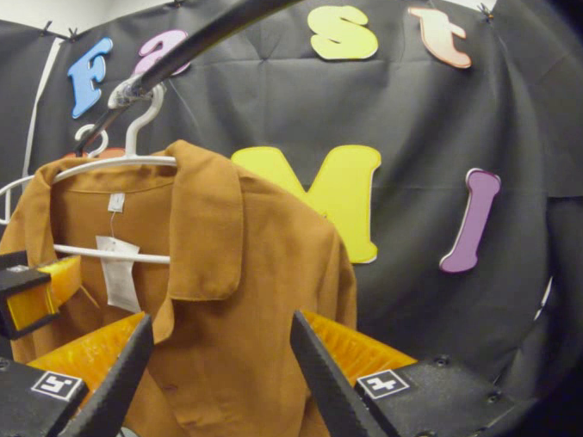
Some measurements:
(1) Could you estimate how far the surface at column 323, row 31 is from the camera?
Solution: Depth: 63.0 cm.
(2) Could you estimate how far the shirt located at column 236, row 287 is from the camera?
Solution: Depth: 20.4 cm.
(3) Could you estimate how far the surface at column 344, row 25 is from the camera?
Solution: Depth: 62.4 cm.
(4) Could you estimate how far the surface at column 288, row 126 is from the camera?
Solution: Depth: 63.3 cm.
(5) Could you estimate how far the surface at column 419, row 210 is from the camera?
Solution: Depth: 60.1 cm.
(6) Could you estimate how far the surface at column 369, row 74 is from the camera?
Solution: Depth: 62.5 cm.
